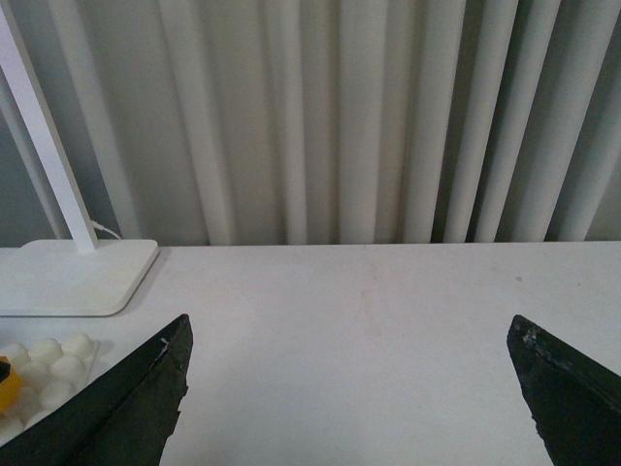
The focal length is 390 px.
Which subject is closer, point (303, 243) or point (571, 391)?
point (571, 391)

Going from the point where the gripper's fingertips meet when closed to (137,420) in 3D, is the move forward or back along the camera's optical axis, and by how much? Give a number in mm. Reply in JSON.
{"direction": "back", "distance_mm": 26}

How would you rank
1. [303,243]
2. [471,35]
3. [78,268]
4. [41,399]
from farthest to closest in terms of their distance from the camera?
1. [303,243]
2. [78,268]
3. [471,35]
4. [41,399]

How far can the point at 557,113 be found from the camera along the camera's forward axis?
505 millimetres

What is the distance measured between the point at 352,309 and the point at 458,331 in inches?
4.83

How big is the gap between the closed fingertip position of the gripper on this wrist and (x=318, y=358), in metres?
0.320

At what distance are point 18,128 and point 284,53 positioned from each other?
1.249ft

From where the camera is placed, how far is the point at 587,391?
0.074m

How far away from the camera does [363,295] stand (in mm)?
494

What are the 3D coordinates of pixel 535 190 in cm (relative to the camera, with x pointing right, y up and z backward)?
(33.3, 7.0, -56.9)

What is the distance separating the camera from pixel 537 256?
55.9 centimetres

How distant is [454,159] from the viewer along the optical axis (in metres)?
0.570

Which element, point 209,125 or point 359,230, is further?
point 359,230

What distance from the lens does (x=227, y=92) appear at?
541 millimetres

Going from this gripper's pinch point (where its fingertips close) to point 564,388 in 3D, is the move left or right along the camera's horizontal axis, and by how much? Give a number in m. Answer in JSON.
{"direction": "right", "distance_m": 0.045}

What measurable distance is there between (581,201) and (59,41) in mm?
765

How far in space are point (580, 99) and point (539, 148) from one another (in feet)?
0.249

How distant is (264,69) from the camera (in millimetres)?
524

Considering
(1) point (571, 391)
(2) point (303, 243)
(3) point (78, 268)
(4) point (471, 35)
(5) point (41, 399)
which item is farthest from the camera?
(2) point (303, 243)

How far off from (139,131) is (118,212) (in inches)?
5.42

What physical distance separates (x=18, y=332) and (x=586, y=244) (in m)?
0.781

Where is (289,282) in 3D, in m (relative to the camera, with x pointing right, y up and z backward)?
(-0.029, -0.060, -0.524)

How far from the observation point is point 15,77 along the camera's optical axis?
16.58 inches

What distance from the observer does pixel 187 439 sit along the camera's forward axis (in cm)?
32.8

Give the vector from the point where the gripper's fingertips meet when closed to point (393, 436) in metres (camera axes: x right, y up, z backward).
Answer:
(0.062, -0.146, -0.225)

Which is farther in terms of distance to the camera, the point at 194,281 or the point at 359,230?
the point at 359,230

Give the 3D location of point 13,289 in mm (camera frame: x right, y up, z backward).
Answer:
(-382, -67, -491)
